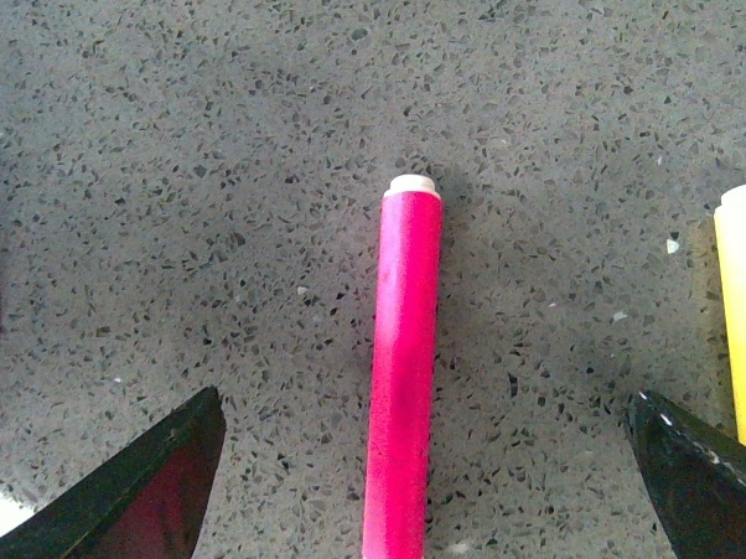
gripper advance to level with the pink pen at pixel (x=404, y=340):
22 millimetres
TCP lateral offset to the pink pen:
left 1 millimetre
